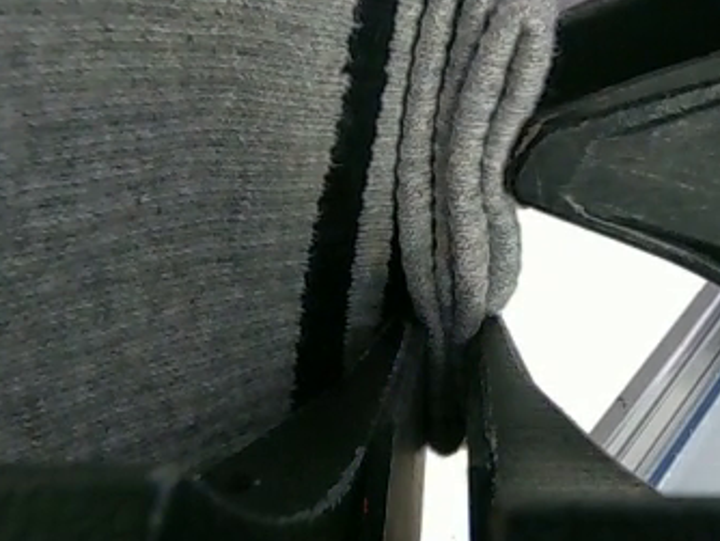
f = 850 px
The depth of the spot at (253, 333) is 13 centimeters.
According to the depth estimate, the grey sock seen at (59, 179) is 10 centimeters from the camera.
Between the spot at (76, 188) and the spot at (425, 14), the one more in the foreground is the spot at (76, 188).
